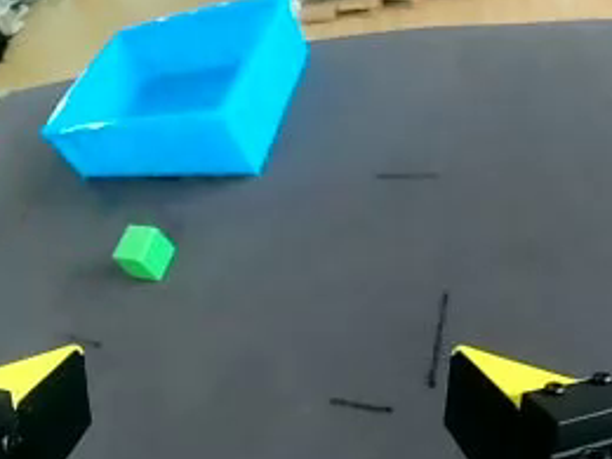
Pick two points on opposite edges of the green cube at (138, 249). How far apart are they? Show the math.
Physical size ≈ 4.6 cm
Edge pixels: (118, 239), (171, 266)
Size in the image = √((171 − 118)² + (266 − 239)²) = 59 px
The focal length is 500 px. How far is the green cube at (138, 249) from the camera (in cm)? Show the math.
Distance from the camera = focal length × physical size ÷ size in the image = 500 × 4.6 ÷ 59 = 39.0 cm
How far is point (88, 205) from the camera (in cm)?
47.2
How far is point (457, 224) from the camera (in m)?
0.304
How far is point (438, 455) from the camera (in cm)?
21.8
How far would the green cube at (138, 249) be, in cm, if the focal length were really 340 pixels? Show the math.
Distance from the camera = focal length × physical size ÷ size in the image = 340 × 4.6 ÷ 59 = 26.5 cm
